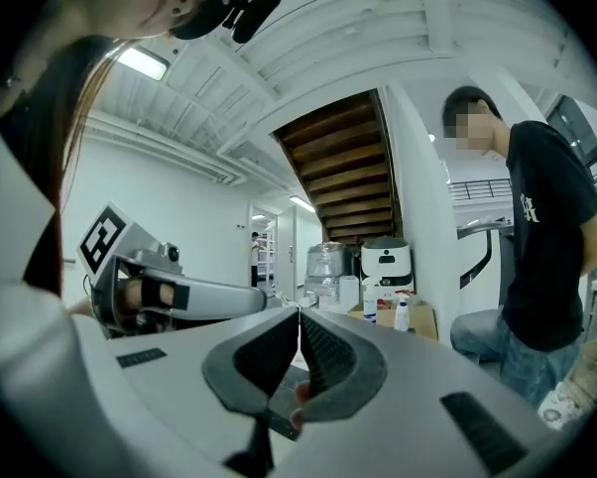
Distance of the spot at (341, 216) from the lens? Answer in m.
Answer:
2.6 m.
Tell me the distance from the viewpoint to the spot at (303, 109). Answer in m.
Answer:
1.2 m.
does the spot at (256, 223) sit further than 9 m away from the lens
Answer:
No.
From this vantage point, how far off is the spot at (412, 159)? Answer in m.
Answer:
1.0 m.
